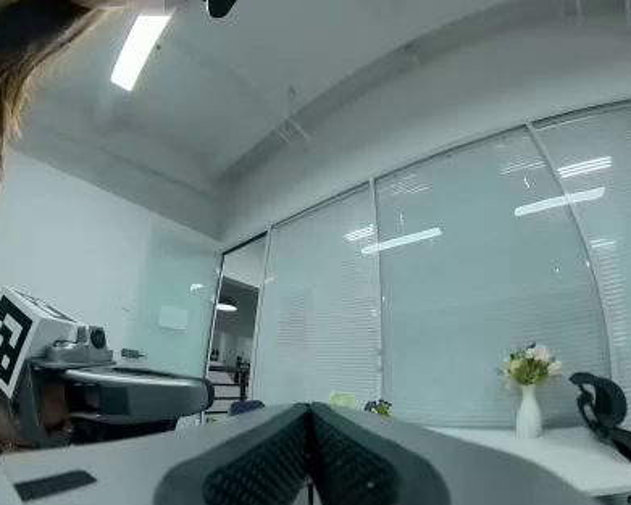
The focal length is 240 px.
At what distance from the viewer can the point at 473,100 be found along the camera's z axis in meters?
1.391

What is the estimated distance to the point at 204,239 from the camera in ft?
9.037

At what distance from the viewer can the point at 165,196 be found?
251.9 centimetres

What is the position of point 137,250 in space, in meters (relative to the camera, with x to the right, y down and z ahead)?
(-1.773, -0.060, 2.133)

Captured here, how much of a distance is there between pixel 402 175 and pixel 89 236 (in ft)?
8.892

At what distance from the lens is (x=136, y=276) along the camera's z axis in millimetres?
2053

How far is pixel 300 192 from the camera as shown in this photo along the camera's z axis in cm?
220.5

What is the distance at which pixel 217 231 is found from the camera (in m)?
2.932

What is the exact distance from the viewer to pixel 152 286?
2.146 metres

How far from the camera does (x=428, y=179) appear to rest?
1.433 meters

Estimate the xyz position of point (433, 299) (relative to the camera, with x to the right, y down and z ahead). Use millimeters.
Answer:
(598, 226, 1154)

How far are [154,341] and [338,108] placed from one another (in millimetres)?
2940

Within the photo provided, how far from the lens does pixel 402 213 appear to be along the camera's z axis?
4.817ft

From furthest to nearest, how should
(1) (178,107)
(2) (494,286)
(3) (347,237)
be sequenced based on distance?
(1) (178,107)
(3) (347,237)
(2) (494,286)

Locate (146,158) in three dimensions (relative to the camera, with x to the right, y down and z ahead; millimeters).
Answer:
(-1911, -1121, 2415)

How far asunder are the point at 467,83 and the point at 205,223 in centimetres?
292.0

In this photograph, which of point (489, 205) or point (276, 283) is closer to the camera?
point (489, 205)

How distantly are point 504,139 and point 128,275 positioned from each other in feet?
10.238

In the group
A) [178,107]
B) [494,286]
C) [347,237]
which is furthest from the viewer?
[178,107]

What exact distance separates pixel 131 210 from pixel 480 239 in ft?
9.657

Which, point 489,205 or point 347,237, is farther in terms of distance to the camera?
point 347,237

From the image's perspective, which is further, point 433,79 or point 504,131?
point 433,79

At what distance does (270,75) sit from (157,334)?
2625mm
